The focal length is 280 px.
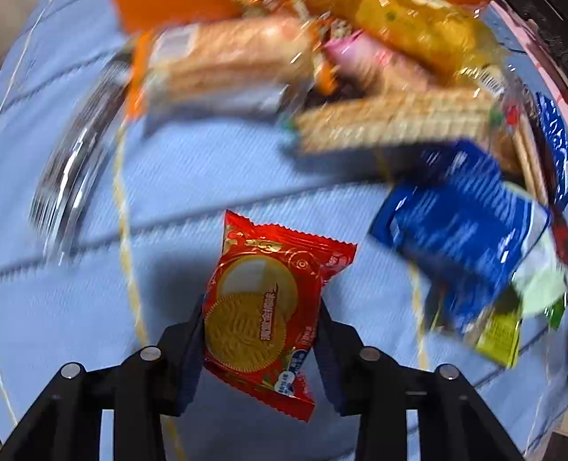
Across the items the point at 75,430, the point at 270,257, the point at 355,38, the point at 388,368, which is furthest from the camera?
the point at 355,38

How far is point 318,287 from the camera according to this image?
10.8cm

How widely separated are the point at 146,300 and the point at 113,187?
0.073m

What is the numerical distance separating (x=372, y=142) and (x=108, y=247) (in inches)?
6.13

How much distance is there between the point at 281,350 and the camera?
99 millimetres

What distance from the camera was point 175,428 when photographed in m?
0.122

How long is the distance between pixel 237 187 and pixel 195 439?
153 mm

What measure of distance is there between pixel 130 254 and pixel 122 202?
32mm

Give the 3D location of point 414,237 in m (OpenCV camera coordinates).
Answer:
(0.069, 0.003, 0.134)

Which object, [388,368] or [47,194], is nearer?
[388,368]

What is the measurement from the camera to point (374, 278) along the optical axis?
0.150 metres

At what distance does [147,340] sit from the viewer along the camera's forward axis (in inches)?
5.20

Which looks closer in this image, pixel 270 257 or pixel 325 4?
pixel 270 257

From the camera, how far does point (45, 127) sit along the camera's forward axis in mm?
149

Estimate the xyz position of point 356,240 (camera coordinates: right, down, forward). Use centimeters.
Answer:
(4.1, 0.6, 15.4)

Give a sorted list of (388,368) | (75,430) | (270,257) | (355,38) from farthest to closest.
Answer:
(355,38) → (270,257) → (388,368) → (75,430)

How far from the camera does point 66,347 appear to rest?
0.405 feet

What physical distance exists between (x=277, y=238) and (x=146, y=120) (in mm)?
125

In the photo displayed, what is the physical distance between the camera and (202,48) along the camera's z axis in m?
0.112

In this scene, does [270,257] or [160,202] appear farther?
[160,202]

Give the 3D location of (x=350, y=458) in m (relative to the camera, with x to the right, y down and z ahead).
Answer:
(0.045, 0.141, 0.124)

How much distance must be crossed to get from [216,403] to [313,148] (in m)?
0.146

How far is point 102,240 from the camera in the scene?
0.140 meters
